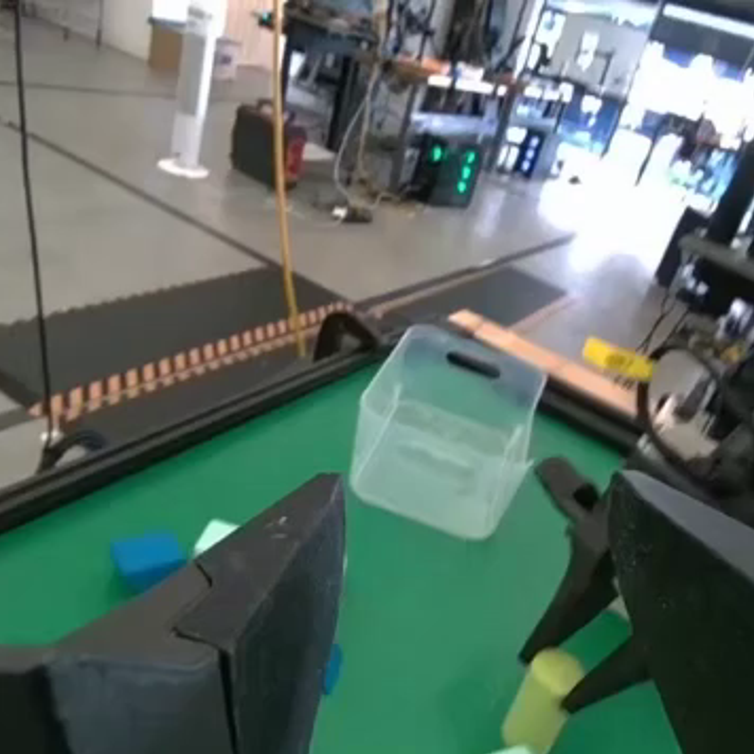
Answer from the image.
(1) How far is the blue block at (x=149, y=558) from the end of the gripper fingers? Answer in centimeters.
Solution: About 36.6 cm
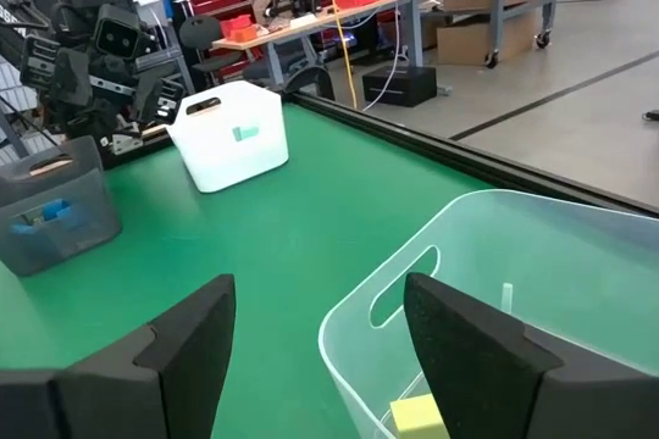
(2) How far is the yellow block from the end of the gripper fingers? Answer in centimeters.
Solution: About 11.6 cm
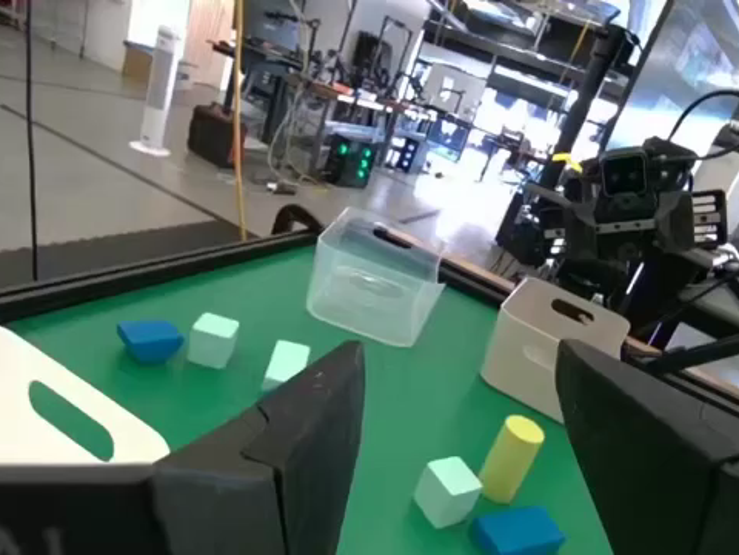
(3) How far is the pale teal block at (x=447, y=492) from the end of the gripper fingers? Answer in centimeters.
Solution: About 24.1 cm
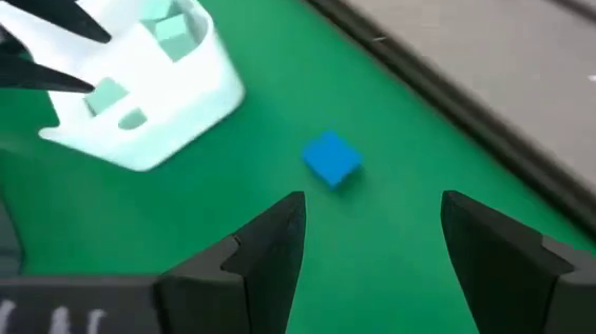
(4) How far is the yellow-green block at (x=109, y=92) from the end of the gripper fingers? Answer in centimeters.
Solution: About 31.5 cm
